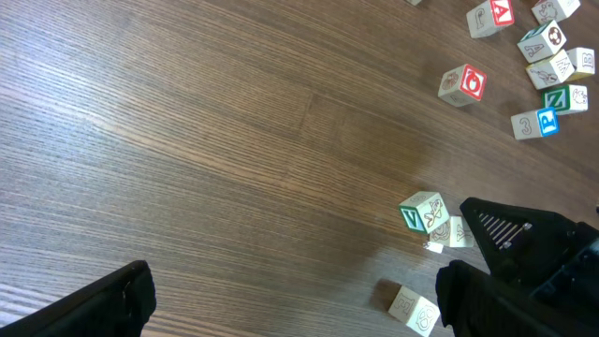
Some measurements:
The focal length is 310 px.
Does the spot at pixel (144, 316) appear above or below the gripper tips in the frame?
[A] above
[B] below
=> B
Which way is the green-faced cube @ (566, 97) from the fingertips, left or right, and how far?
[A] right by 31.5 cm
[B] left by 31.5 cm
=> A
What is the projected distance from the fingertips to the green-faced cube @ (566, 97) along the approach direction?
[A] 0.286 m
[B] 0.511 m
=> A
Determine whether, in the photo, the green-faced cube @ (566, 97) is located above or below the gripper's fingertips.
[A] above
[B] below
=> A
